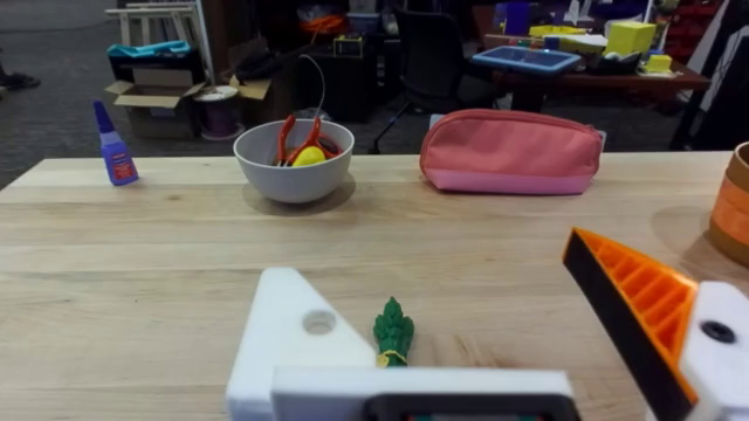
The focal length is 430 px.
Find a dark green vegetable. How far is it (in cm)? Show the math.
Pixel: (392, 331)
Opposite edges: (373, 332), (413, 332)
Apparent size = 413 − 373 = 40 px
Physical size ≈ 3.5 cm
Depth = focal length × physical size / apparent size = 430 × 3.5 / 40 = 37.6 cm
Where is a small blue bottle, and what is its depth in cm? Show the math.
Pixel: (116, 147)
Opposite edges: (98, 101), (126, 184)
Apparent size = √((126 − 98)² + (184 − 101)²) = 88 px
Physical size ≈ 11.7 cm
Depth = focal length × physical size / apparent size = 430 × 11.7 / 88 = 57.2 cm
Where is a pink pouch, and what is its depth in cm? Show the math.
Pixel: (509, 149)
Opposite edges: (421, 148), (599, 156)
Apparent size = √((599 − 421)² + (156 − 148)²) = 178 px
Physical size ≈ 23.4 cm
Depth = focal length × physical size / apparent size = 430 × 23.4 / 178 = 56.5 cm
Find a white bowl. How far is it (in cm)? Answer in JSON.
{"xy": [295, 184], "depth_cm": 51.4}
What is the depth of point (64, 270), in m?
0.46
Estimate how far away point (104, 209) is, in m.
0.56
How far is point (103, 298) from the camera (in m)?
0.42
